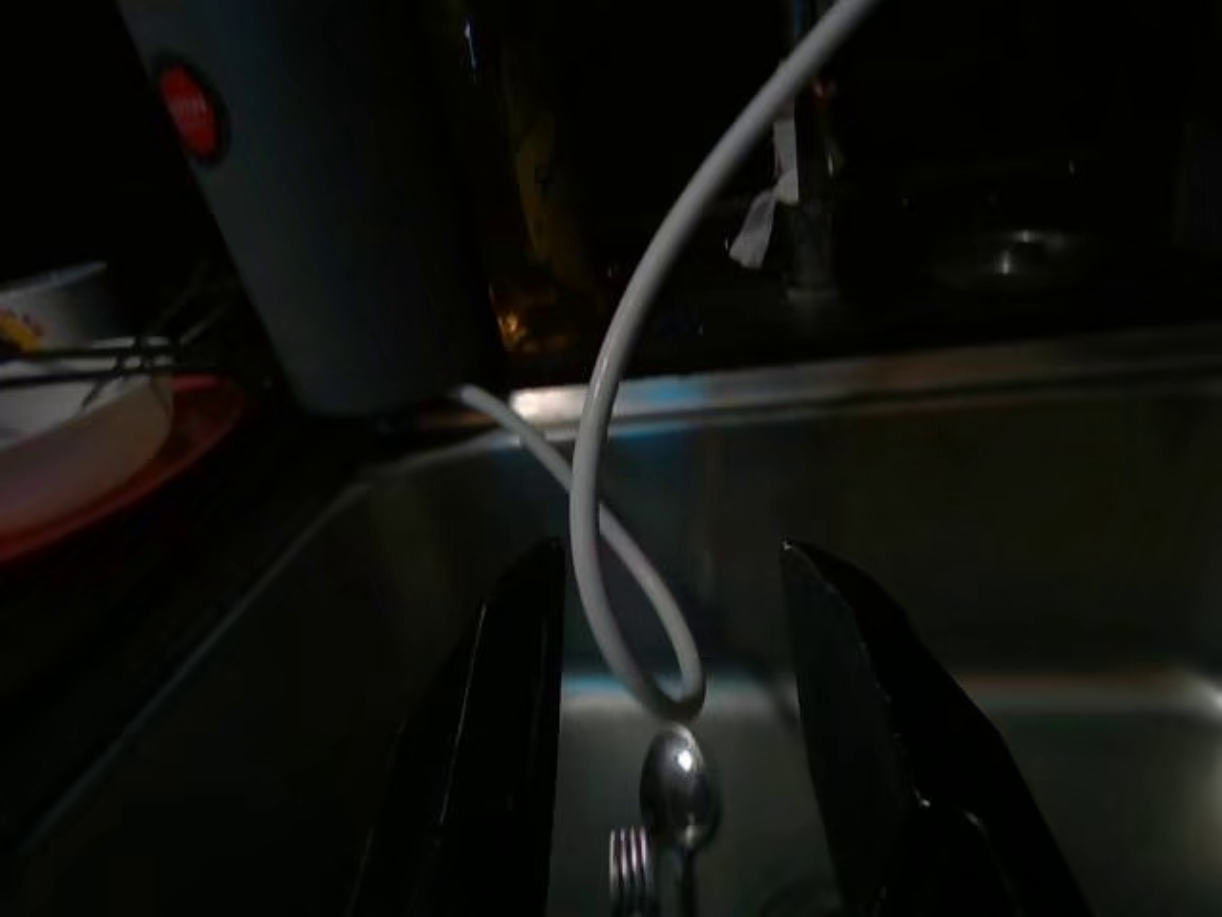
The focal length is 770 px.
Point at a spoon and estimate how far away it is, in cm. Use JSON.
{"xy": [680, 807], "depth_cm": 42.7}
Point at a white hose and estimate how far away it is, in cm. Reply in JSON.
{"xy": [638, 682], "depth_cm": 30.0}
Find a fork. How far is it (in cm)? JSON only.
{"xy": [634, 883], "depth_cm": 39.9}
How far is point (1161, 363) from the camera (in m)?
0.370
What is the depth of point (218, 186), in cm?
37.3
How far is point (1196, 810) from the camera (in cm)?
37.8
